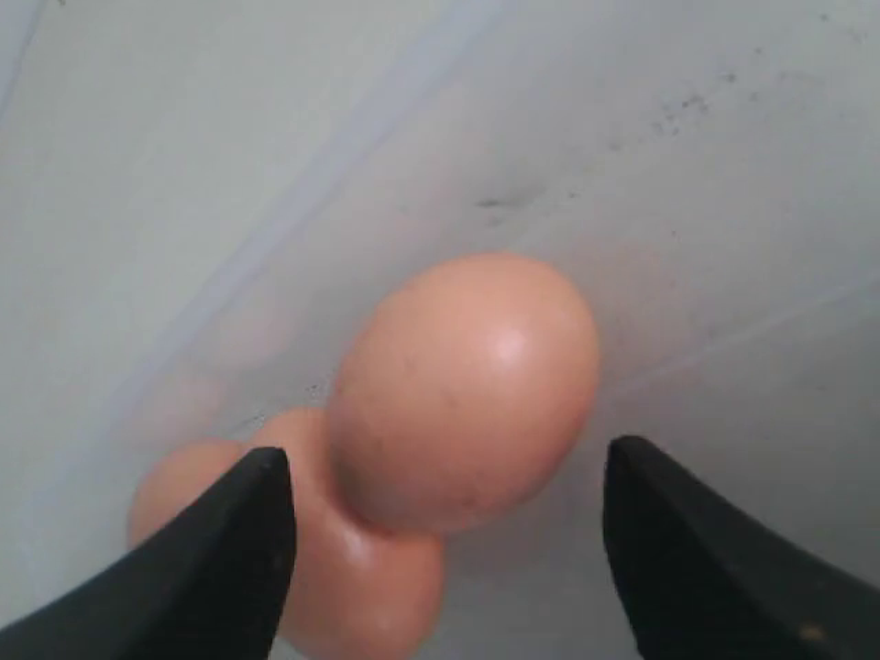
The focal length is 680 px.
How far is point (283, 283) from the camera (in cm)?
20.4
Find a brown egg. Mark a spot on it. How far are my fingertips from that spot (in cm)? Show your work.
Where the fingertips would meet: at (446, 494), depth ≈ 12.0 cm
Brown egg: at (462, 398), depth ≈ 10.9 cm
Ahead = object depth - fingertip depth = 10.9 - 12.0 = -1.1 cm
Right of the fingertips ≈ 0.2 cm
Down from the fingertips ≈ -1.9 cm
Distance = √(ahead² + right² + down²) = √((-1.1)² + 0.2² + (-1.9)²) = 2.2 cm
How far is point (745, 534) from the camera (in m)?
0.084
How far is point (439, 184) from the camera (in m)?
0.163
